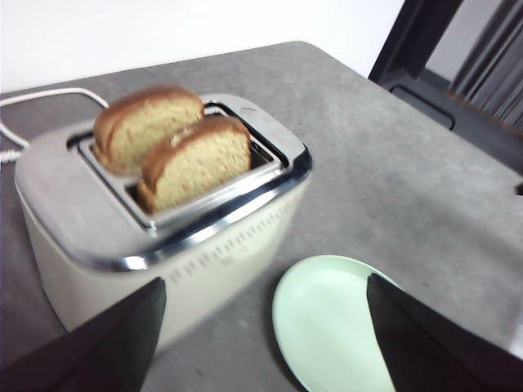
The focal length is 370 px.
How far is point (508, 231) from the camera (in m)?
0.708
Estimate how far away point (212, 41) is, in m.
0.865
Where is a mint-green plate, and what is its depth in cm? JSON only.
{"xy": [322, 322], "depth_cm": 46.2}
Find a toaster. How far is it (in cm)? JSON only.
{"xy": [99, 248], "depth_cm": 24.9}
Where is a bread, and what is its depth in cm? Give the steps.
Position in the image: (151, 113)
Opposite edges: (99, 161), (183, 88)
Size in the image = sqrt((183 - 99)^2 + (161 - 88)^2) = 111 px
True size ≈ 9.6 cm
Depth = focal length * true size / size in the image = 370 * 9.6 / 111 = 32.0 cm
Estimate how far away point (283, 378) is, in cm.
40.3
